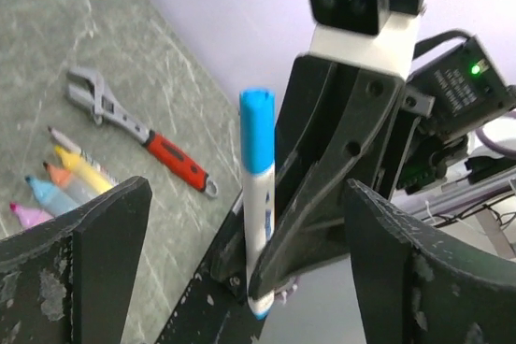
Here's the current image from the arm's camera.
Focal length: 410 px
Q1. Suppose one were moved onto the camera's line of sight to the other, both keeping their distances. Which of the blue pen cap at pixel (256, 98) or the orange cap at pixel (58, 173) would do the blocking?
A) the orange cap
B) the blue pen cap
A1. B)

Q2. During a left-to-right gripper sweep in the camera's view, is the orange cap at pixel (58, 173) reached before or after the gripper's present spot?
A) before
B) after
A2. A)

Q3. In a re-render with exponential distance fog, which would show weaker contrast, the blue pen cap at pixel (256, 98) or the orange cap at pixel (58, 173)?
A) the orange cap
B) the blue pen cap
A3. A)

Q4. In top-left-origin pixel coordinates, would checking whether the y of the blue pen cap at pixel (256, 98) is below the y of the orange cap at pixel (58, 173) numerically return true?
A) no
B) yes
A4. B)

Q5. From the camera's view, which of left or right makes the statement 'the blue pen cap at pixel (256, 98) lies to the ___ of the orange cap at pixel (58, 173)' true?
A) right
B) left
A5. A)

